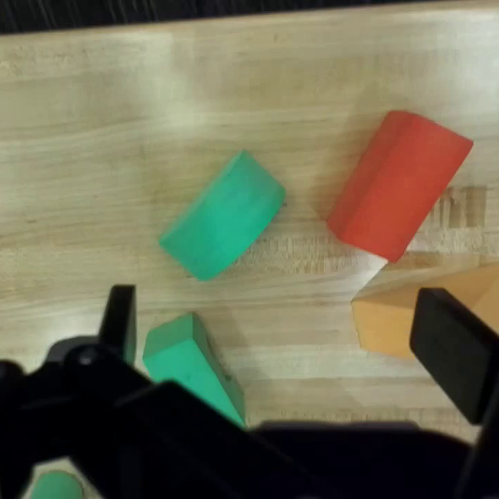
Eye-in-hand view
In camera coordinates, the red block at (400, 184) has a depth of 10.7 inches.
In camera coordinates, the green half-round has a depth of 11.1 inches.
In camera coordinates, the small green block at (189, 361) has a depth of 12.5 inches.
